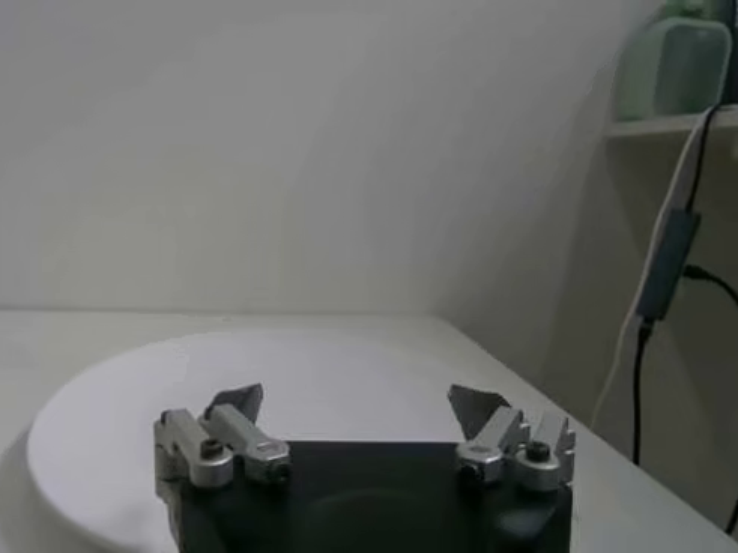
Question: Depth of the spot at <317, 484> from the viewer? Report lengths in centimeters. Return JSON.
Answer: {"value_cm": 14.0}

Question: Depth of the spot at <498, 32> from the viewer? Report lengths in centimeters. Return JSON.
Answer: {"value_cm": 64.1}

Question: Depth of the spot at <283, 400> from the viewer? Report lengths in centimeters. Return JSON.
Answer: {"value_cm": 40.8}

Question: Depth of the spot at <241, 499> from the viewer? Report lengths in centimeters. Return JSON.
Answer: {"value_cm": 13.1}

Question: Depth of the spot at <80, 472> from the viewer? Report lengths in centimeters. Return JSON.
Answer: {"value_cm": 26.2}

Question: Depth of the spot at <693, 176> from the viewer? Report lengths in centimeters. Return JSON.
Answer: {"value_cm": 60.1}

